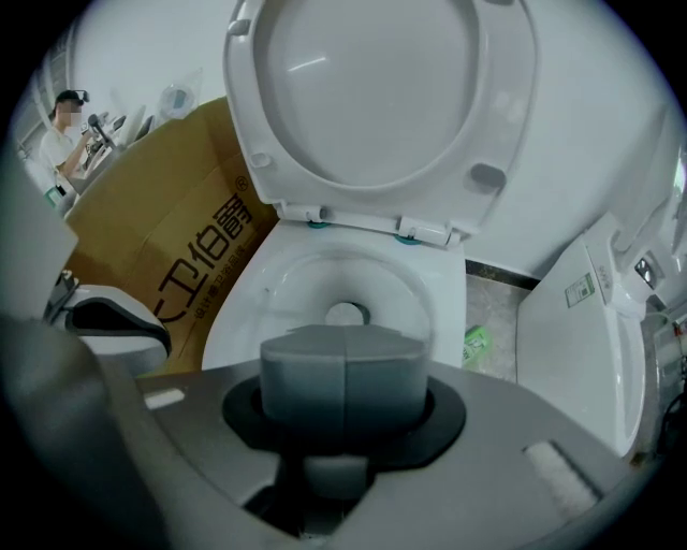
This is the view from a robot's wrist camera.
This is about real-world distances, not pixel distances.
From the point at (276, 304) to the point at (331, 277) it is 12.8 cm.
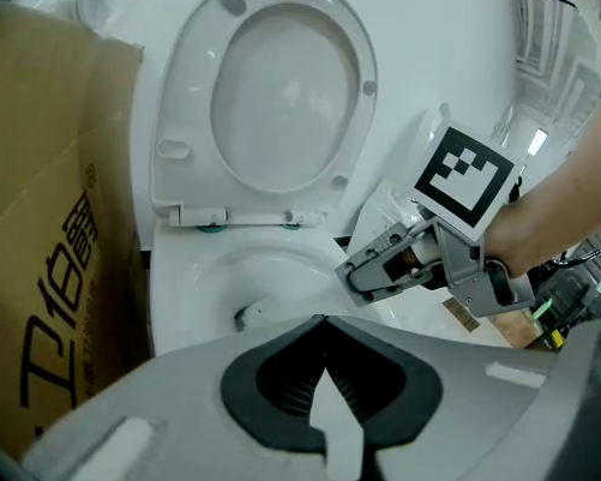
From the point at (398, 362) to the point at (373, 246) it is 14.0 cm.
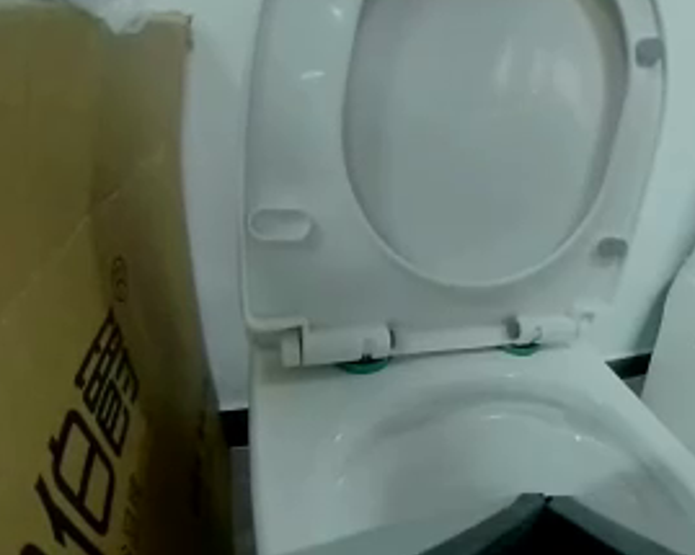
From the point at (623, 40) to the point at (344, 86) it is 24.2 cm.
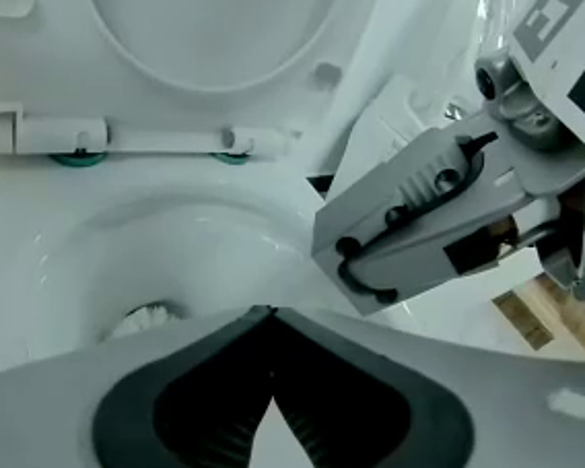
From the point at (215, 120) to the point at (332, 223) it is 18.1 cm.
